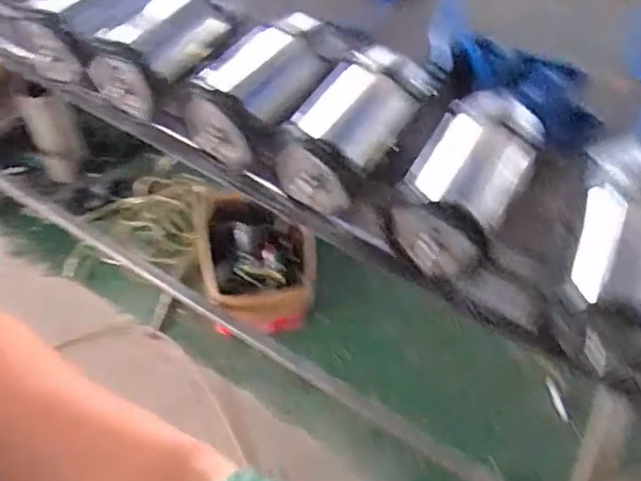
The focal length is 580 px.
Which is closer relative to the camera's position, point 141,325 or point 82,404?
point 82,404

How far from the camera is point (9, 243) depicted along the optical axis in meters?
1.697

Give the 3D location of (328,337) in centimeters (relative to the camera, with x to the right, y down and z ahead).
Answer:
(2.0, 26.7, 158.8)

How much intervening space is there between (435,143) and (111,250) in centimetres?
112.0

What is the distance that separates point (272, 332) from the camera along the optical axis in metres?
1.559

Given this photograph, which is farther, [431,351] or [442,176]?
[431,351]

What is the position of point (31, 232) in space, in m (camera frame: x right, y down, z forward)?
(-0.868, -0.023, 1.690)

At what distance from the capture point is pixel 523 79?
36.51 inches

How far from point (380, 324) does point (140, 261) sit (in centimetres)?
68.1

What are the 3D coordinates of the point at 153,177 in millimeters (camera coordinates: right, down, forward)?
(-521, -196, 1771)

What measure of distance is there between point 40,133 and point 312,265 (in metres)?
0.966

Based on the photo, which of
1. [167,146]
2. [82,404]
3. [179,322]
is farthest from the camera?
[179,322]

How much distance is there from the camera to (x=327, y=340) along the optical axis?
1.590m

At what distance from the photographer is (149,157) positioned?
1756 millimetres

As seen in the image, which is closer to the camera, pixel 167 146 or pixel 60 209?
pixel 167 146

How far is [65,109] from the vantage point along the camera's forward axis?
5.517 feet

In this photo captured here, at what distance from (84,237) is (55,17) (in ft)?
2.990

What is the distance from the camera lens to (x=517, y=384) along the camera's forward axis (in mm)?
1558

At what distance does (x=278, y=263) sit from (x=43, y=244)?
2.402 feet

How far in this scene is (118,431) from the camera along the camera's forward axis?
1.198 feet

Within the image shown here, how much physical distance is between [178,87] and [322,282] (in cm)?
77.8

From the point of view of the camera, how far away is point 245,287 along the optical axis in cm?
150.5

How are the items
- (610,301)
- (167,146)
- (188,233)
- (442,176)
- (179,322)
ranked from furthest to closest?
(188,233)
(179,322)
(167,146)
(442,176)
(610,301)
